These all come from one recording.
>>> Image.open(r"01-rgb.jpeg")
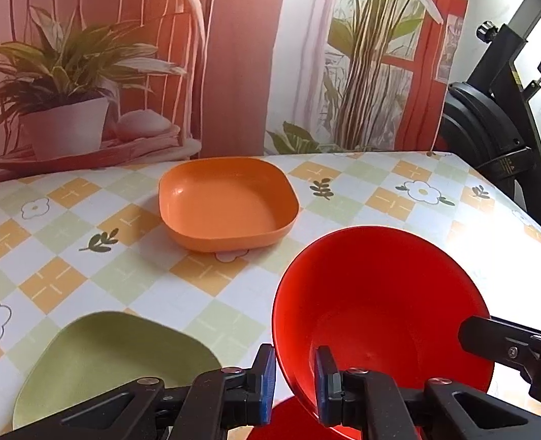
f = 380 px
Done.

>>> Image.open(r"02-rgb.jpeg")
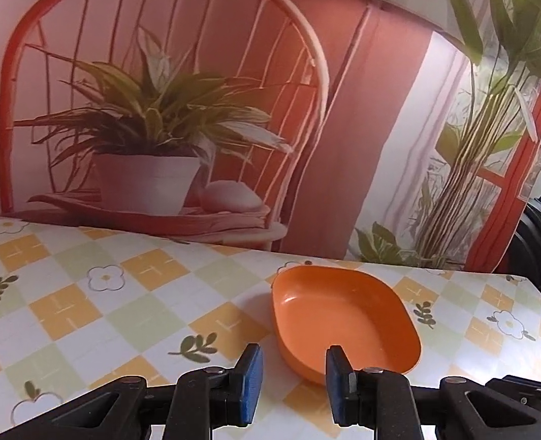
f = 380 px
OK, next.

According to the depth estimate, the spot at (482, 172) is 61 cm from the camera.
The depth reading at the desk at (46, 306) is 31 cm.
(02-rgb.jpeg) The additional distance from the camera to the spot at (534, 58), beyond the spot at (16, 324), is 21 cm.
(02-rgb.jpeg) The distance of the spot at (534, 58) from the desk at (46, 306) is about 78 cm.
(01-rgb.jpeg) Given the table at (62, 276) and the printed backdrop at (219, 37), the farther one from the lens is the printed backdrop.
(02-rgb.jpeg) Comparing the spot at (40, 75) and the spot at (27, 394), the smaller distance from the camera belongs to the spot at (27, 394).
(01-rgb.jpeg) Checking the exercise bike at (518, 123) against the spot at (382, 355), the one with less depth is the spot at (382, 355).
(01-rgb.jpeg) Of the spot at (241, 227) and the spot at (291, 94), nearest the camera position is the spot at (241, 227).
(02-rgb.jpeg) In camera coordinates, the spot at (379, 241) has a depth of 64 cm.
